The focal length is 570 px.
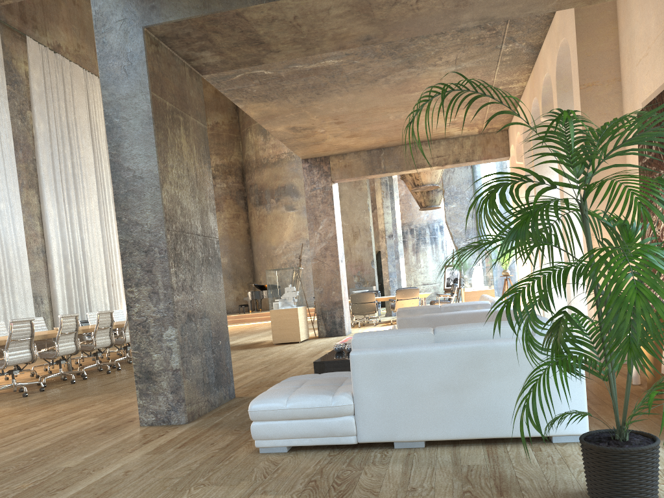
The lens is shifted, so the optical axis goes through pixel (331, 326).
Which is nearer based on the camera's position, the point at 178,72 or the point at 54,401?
the point at 178,72

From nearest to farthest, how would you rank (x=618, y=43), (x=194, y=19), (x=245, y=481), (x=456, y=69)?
(x=245, y=481)
(x=194, y=19)
(x=618, y=43)
(x=456, y=69)

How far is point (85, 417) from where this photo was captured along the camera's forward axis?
553 cm

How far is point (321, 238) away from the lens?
12.3 meters

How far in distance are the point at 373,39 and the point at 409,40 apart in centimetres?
174

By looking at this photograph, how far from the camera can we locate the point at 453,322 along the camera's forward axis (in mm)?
6586

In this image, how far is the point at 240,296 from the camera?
2784 centimetres

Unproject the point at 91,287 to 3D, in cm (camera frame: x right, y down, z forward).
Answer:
(-737, -118, 1749)

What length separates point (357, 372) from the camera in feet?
11.5

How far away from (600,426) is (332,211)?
9.27 meters

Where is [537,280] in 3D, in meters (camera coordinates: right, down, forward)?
(0.81, -0.18, 2.23)

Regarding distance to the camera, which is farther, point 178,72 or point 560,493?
point 178,72

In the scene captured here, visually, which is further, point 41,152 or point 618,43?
point 41,152

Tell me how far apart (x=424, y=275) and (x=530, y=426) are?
22.2 metres

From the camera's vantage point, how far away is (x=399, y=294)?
14.1 meters

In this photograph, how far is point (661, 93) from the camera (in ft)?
14.6

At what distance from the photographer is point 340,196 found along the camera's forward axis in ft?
62.6

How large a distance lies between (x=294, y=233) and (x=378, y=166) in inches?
571

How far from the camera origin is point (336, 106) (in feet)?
29.1

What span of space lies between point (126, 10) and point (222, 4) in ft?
2.69

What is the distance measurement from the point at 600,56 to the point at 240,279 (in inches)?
922

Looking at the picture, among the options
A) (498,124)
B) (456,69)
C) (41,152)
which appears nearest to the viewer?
(456,69)

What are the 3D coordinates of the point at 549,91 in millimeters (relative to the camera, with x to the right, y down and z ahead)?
(2873, -3103, 7526)
